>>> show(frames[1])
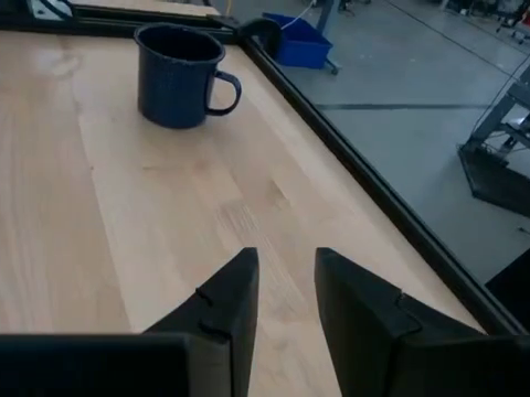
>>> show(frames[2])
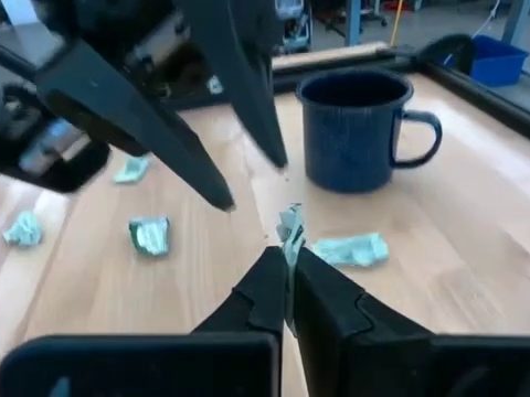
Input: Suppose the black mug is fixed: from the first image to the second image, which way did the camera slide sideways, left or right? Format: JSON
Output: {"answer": "left"}
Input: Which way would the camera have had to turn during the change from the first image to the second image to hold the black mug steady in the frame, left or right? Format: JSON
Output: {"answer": "right"}
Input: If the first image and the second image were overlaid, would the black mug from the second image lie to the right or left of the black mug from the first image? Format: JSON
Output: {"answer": "right"}
